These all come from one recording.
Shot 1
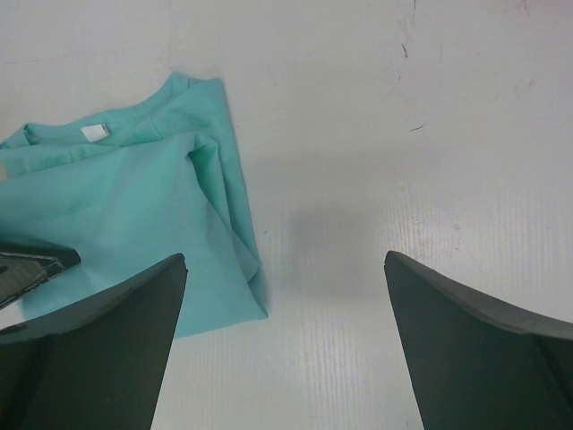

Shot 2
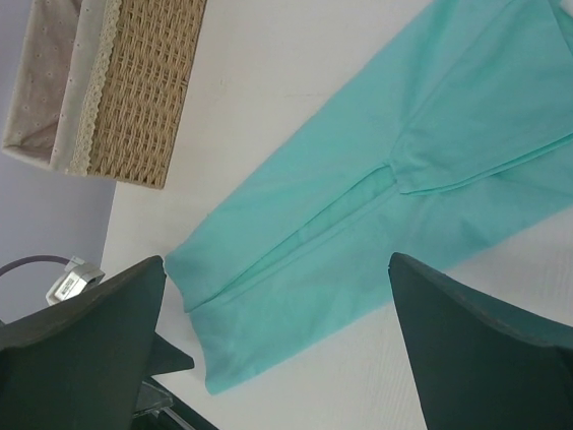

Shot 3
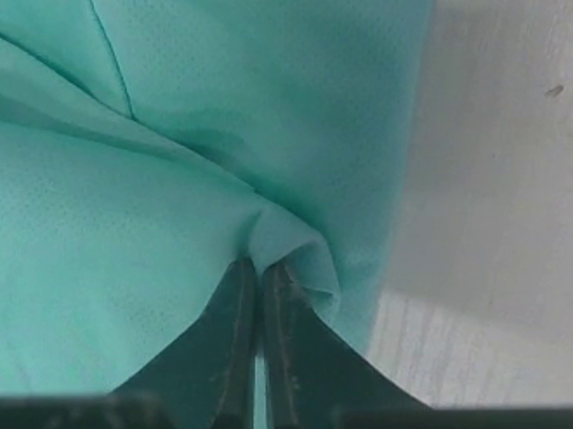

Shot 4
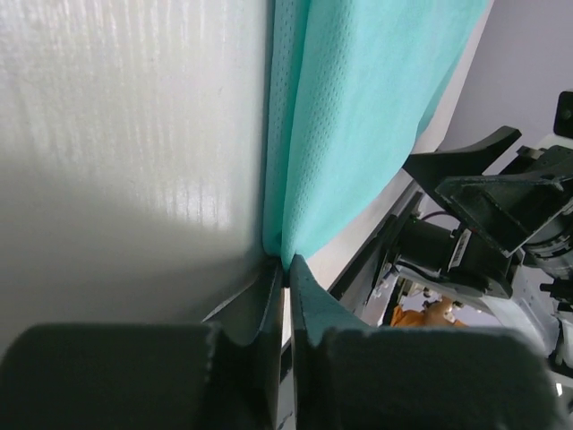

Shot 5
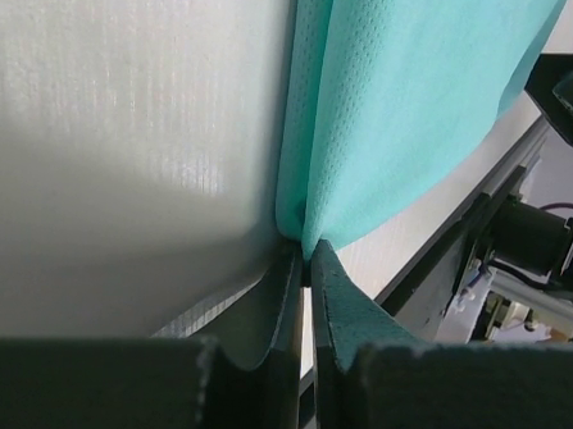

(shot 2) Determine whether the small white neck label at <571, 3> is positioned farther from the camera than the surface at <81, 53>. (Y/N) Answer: N
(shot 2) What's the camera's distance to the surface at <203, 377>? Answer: around 55cm
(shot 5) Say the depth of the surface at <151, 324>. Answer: around 11cm
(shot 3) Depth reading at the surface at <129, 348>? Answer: around 16cm
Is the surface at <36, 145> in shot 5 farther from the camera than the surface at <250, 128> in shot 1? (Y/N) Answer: N
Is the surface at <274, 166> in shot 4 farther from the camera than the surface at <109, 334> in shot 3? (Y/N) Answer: N
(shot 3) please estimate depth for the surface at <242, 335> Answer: around 10cm
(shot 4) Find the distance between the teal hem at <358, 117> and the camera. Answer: around 14cm
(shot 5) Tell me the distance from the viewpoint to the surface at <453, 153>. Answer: around 22cm
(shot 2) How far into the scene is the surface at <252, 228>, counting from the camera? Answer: around 52cm
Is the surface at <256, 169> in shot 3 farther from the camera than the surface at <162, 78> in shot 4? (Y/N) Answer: Y
